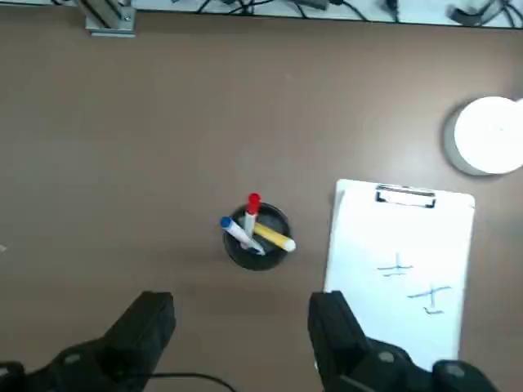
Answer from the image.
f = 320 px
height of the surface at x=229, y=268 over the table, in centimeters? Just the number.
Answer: 0.0
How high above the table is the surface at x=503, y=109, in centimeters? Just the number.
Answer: 3.6
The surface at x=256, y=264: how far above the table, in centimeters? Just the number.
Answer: 7.6
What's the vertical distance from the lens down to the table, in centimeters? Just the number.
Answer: 51.3
